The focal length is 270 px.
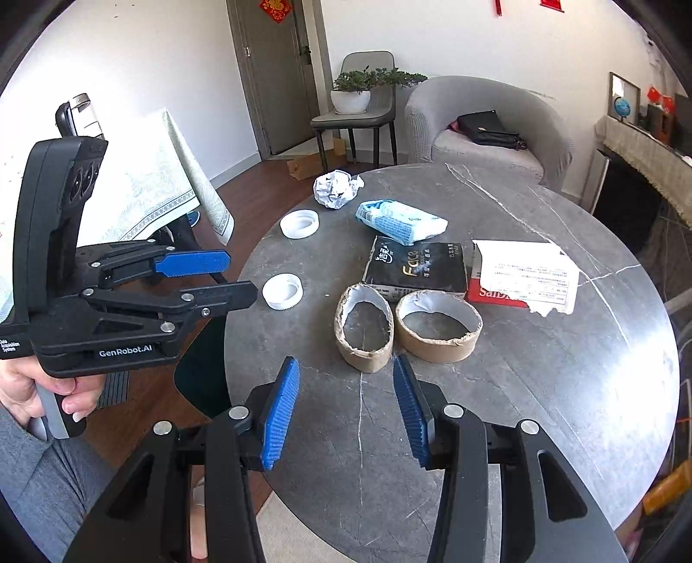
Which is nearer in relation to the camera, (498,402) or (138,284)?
(498,402)

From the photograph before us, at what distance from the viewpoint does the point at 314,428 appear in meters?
0.136

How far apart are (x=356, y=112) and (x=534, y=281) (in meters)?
1.451

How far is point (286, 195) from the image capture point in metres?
1.531

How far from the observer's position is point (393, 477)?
112 millimetres

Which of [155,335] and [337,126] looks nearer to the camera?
[155,335]

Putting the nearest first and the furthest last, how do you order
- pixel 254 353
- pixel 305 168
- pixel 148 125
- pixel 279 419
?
pixel 279 419 → pixel 254 353 → pixel 148 125 → pixel 305 168

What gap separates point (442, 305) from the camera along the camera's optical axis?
0.573 feet

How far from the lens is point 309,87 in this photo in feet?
7.047

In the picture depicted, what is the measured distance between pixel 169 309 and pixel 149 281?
1.387 metres

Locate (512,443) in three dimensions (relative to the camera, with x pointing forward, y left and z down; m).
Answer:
(0.061, -0.053, 0.048)

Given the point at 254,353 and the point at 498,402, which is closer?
the point at 498,402

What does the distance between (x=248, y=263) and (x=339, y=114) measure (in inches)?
54.30

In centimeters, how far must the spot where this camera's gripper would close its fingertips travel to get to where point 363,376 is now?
3.2

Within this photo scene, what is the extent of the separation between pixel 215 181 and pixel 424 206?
211.5cm

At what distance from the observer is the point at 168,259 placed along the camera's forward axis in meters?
0.152

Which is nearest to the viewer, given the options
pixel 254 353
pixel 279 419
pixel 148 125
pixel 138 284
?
pixel 279 419

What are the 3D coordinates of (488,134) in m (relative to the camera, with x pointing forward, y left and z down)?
(0.893, -0.633, -0.694)

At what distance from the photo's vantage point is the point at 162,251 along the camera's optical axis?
0.507ft

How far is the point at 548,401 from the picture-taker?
0.395 ft

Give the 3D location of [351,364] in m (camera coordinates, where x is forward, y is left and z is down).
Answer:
(0.159, -0.004, 0.044)

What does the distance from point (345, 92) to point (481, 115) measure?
0.716 metres

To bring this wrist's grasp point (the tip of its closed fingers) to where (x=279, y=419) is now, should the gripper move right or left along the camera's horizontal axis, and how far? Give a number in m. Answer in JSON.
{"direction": "left", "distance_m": 0.024}

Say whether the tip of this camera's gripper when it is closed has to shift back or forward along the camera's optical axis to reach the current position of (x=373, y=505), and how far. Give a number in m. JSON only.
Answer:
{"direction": "back", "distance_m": 0.027}

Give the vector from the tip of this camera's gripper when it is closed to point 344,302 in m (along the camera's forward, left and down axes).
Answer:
(0.046, 0.001, -0.030)

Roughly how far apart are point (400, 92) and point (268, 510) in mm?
1928

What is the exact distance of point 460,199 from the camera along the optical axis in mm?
287
